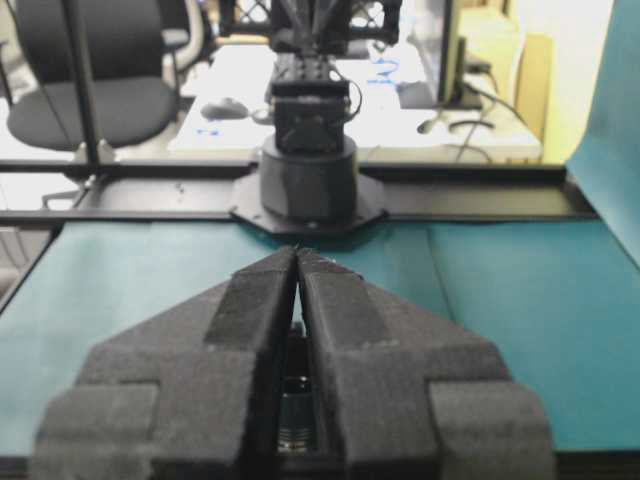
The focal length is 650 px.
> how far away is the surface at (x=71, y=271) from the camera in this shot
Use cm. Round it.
Estimated at 72 cm.
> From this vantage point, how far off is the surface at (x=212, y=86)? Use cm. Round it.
It's roughly 145 cm from the lens.
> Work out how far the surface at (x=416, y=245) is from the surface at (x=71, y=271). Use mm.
Estimated: 394 mm.
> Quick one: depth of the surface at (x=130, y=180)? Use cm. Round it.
It's about 93 cm away.
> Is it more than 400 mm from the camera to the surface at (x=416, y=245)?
Yes.
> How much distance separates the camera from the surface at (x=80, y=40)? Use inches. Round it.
Maybe 35 in.
